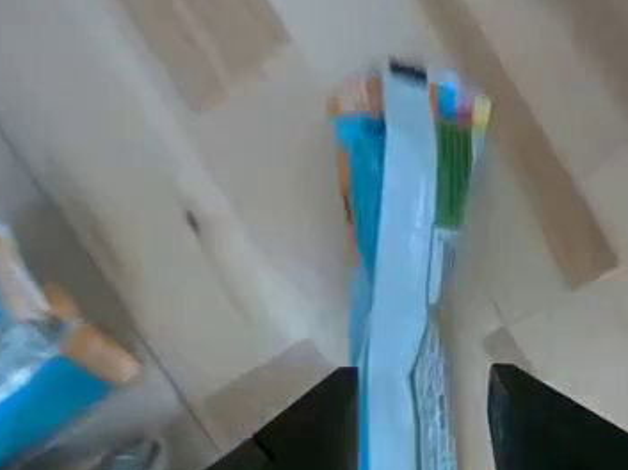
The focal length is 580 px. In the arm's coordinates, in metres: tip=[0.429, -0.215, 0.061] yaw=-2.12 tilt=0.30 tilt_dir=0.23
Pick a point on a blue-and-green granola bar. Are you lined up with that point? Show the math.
Blue-and-green granola bar: at (406, 307)
Going straight down, the gripper lands at: (456, 332)
Error right in the image ~ -0.011 m
Error up in the image ~ 0.011 m
Image right, in the arm's axes = (cos(yaw), sin(yaw)) = (cos(-2.12), sin(-2.12)) = (-0.522, -0.853)
Image up, in the arm's axes = (-sin(yaw), cos(yaw)) = (0.853, -0.522)
Move = error right * image right + error up * image up = -0.011 * (-0.522, -0.853) + 0.011 * (0.853, -0.522) = (0.015, 0.004) m
New position = tip + move = (0.429, -0.215) + (0.015, 0.004) = (0.444, -0.211) m
Distance to move = sqrt(0.015**2 + 0.004**2) = 0.016 m
Lined up (within 0.02 m)? 0.016 < 0.02, so yes
